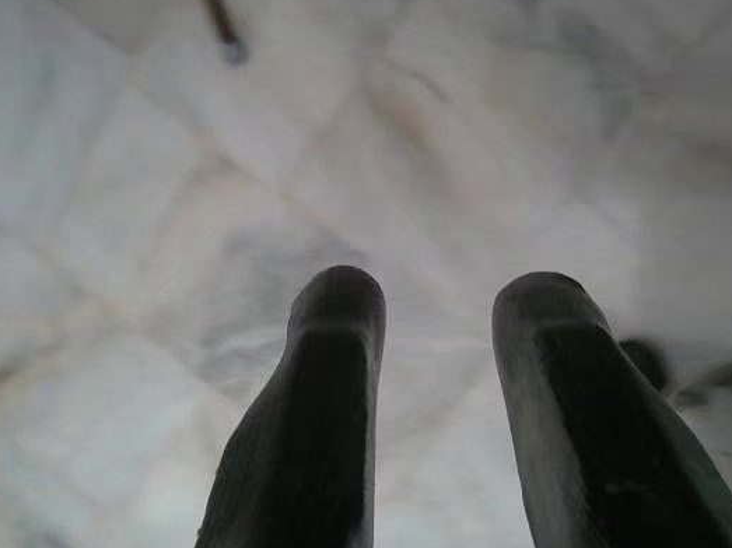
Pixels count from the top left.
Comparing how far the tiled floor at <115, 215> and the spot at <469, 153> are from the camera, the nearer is the spot at <469, 153>.
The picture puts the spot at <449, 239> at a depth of 619 mm.
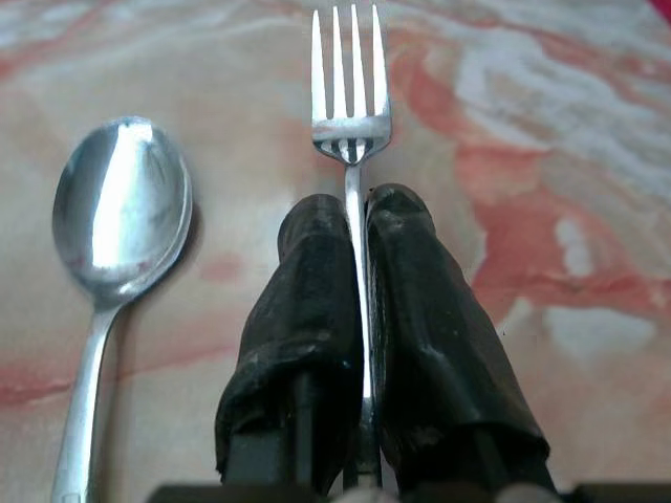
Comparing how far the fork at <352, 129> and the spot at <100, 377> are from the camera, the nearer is the spot at <100, 377>.
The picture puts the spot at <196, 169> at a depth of 149 mm.
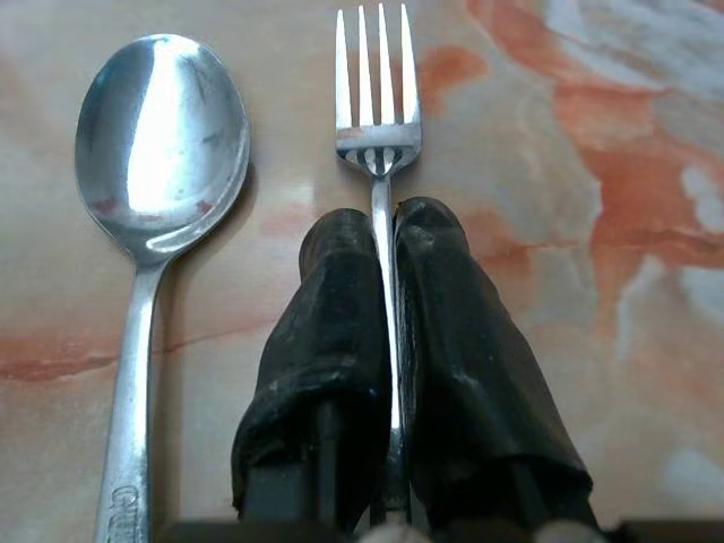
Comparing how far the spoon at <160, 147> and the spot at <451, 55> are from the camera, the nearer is the spoon at <160, 147>.
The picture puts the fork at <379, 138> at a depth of 116 mm.
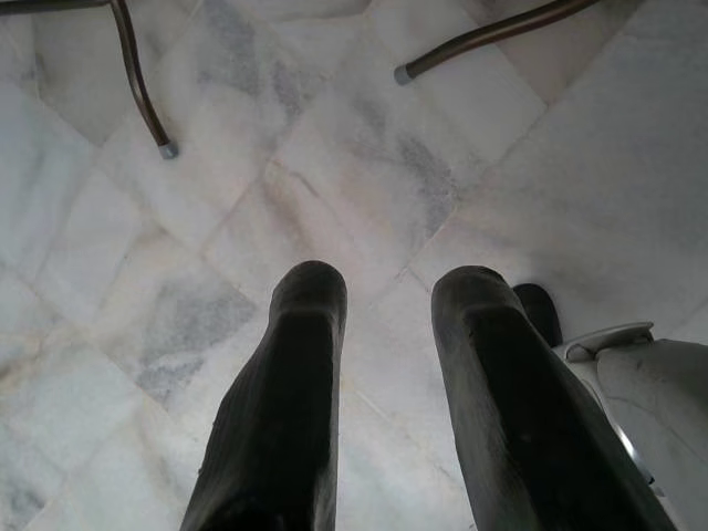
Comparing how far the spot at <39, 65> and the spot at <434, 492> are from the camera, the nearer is the spot at <434, 492>.
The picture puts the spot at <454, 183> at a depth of 634 mm.
